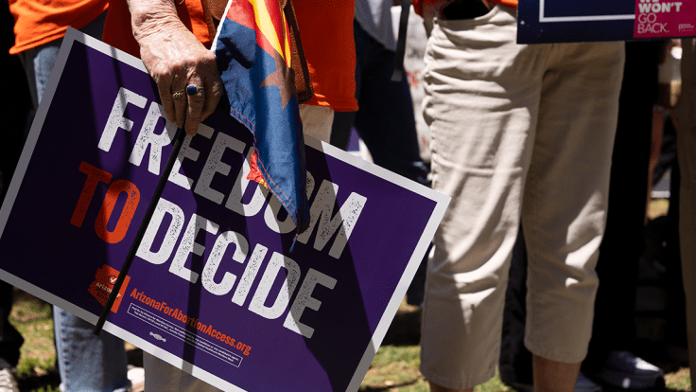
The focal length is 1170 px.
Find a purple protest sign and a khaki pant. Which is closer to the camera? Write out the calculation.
Purple protest sign: at (208, 241), depth: about 168.1 cm
Khaki pant: at (512, 179), depth: about 199.3 cm
Depths: 168.1 < 199.3
Closer to the camera: purple protest sign
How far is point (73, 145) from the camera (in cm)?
169.8
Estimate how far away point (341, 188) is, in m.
1.67
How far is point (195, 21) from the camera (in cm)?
166.6
